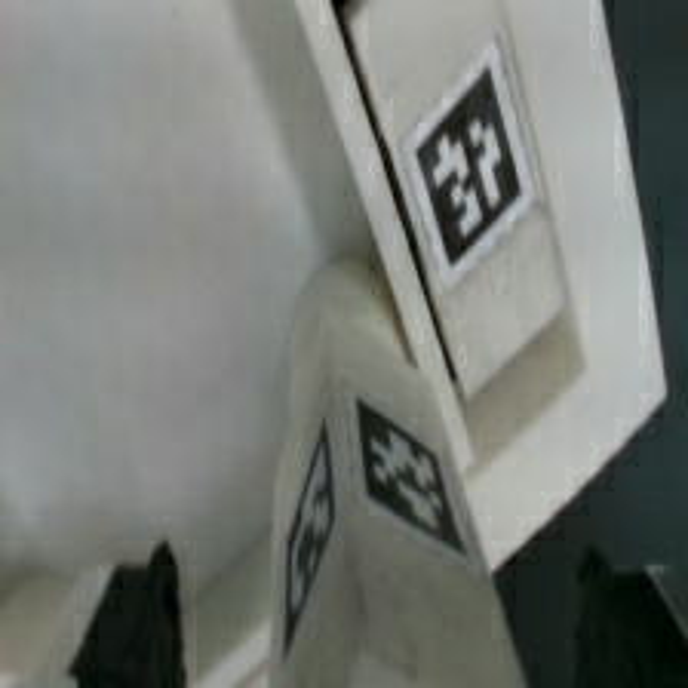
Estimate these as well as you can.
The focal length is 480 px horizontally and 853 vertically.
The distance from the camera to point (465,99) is 112mm.
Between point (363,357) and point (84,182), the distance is 81mm.
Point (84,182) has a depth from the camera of 131mm.
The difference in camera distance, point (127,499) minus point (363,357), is 43mm.
